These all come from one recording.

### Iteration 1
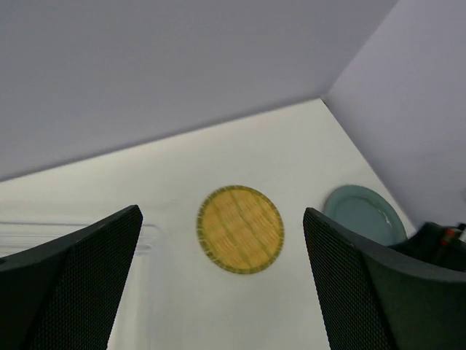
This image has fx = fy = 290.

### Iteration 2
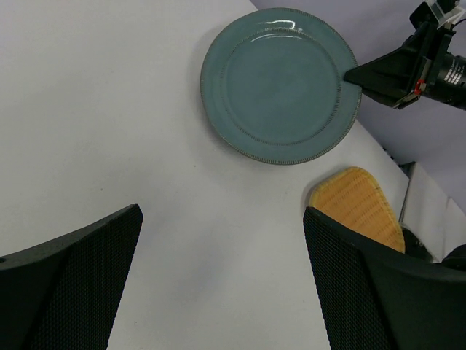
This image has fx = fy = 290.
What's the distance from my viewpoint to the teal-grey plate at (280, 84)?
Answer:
The estimated depth of the teal-grey plate at (280, 84) from the camera is 0.40 meters.
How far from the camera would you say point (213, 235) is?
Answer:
The camera sees point (213, 235) at a depth of 0.37 meters.
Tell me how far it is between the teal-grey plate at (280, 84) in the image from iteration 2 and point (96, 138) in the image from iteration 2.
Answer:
Going straight from the teal-grey plate at (280, 84) in the image from iteration 2 to point (96, 138) in the image from iteration 2 covers 0.25 meters.
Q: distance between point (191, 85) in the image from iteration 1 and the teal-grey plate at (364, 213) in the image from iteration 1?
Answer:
A straight line from point (191, 85) in the image from iteration 1 to the teal-grey plate at (364, 213) in the image from iteration 1 would be 0.49 meters long.
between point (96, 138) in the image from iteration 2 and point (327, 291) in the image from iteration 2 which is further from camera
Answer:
In terms of distance to the camera, between point (96, 138) in the image from iteration 2 and point (327, 291) in the image from iteration 2 the larger belongs to point (96, 138) in the image from iteration 2.
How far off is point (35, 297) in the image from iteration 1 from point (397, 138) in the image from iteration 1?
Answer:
In the real scene, point (397, 138) in the image from iteration 1 and point (35, 297) in the image from iteration 1 are separated by 0.80 meters, point to point.
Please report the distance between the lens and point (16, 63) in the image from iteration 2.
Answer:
From the look of it, point (16, 63) in the image from iteration 2 is 0.32 meters from the camera.
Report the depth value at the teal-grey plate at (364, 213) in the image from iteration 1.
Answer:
Relative to the camera, the teal-grey plate at (364, 213) in the image from iteration 1 sits at a depth of 0.67 meters.
